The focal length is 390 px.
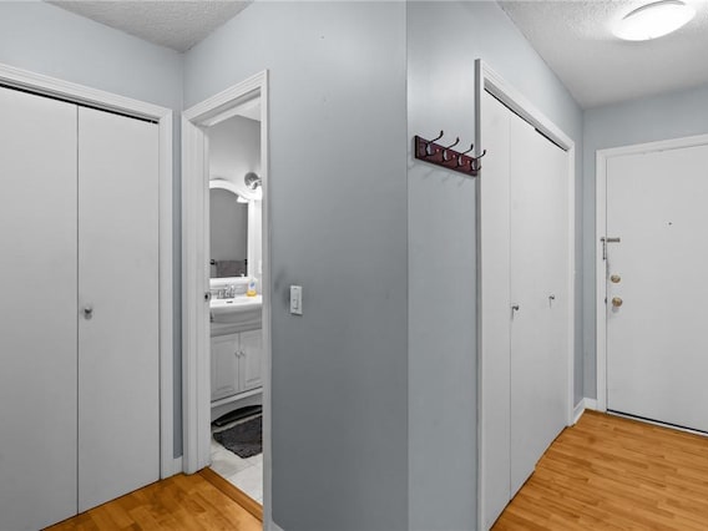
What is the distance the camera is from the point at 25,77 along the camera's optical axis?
180 centimetres

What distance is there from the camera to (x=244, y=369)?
3172 millimetres

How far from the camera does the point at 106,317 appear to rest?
6.80ft

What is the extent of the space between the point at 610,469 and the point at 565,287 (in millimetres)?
1172

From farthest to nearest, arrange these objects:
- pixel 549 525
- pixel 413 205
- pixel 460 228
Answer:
pixel 549 525
pixel 460 228
pixel 413 205

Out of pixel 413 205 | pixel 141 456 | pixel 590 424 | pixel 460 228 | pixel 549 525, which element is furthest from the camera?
pixel 590 424

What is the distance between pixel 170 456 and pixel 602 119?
3.91 meters

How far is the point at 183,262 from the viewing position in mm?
2319

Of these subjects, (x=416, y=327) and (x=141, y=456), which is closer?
(x=416, y=327)

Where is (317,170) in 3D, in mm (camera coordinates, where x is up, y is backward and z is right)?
(376, -1557, -144)

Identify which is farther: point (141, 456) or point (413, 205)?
point (141, 456)

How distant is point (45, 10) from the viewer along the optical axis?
1.87 metres

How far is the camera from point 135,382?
2.18 metres

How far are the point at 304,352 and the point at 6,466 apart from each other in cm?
145

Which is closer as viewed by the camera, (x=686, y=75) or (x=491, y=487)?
(x=491, y=487)

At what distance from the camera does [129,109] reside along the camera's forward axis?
83.0 inches

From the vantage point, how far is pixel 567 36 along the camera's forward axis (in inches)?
83.7

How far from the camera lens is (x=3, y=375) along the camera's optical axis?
5.86 feet

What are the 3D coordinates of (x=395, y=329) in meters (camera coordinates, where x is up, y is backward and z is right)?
(-0.21, -1.31, 0.14)

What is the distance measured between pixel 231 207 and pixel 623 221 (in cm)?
326

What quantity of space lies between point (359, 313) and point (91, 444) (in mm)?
1649

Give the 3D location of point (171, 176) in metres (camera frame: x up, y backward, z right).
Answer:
(0.51, -2.27, -1.04)

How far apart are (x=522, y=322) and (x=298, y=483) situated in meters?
1.37
